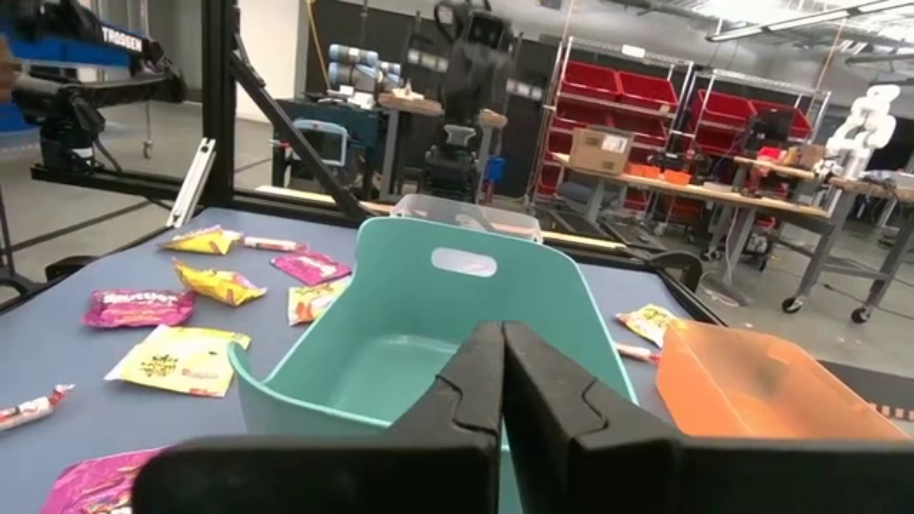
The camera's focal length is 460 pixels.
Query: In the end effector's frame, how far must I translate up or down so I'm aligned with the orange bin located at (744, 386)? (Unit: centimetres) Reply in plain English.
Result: The TCP, moving up or down in the gripper's own frame to center on the orange bin located at (744, 386), needs to go 22.0 centimetres down.
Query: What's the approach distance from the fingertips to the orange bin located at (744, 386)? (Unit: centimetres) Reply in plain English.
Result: Only counting the approach direction, the orange bin located at (744, 386) is forward of the fingertip plane by 28.4 centimetres.
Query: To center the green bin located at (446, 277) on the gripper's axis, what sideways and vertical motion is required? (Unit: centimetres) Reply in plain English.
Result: The in-plane displacement from the gripper axis to the green bin located at (446, 277) amounts to 2.4 centimetres left and 11.0 centimetres down.
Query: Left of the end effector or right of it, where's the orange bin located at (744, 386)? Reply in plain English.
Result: The orange bin located at (744, 386) lies to the gripper's right.
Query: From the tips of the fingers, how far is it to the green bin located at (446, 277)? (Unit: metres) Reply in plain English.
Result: The straight-line distance between the gripper tips and the green bin located at (446, 277) is 0.319 metres.
